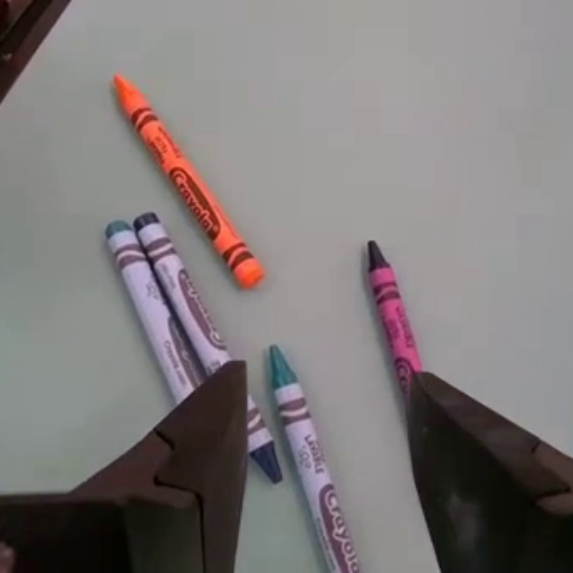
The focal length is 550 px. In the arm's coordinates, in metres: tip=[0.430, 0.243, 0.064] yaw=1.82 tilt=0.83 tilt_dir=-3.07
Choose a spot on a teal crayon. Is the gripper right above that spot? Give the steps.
Teal crayon: pixel (308, 451)
Spot straight below the gripper: (278, 450)
Offset right in the image ~ 0.009 m
Offset up in the image ~ 0.000 m
Image right, in the arm's axes = (cos(yaw), sin(yaw)) = (cos(1.82), sin(1.82)) = (-0.247, 0.969)
Image up, in the arm's axes = (-sin(yaw), cos(yaw)) = (-0.969, -0.247)
Move = offset right * image right + offset up * image up = 0.009 * (-0.247, 0.969) + 0.000 * (-0.969, -0.247) = (-0.002, 0.009) m
Goal = tip + move = (0.430, 0.243) + (-0.002, 0.009) = (0.428, 0.252) m
Distance to move = sqrt((-0.002)**2 + 0.009**2) = 0.009 m
Lined up (within 0.02 m)? 0.009 < 0.02, so yes
